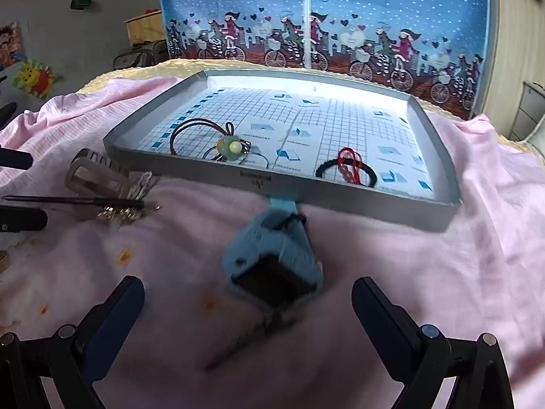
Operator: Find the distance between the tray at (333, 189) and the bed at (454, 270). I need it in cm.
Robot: 11.2
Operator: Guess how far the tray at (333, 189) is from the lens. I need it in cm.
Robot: 16.5
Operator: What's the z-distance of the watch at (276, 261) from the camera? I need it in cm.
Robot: 11.5
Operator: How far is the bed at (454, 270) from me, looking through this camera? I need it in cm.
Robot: 12.8
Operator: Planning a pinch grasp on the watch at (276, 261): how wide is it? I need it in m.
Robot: 0.051
